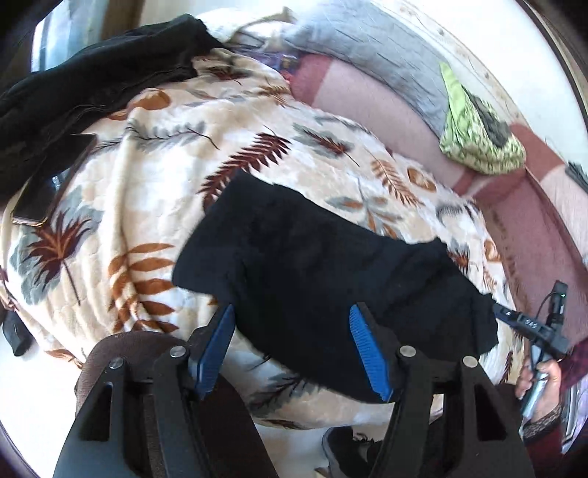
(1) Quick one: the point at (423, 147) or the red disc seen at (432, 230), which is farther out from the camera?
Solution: Not in the image
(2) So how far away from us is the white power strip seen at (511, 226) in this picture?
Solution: White power strip not visible
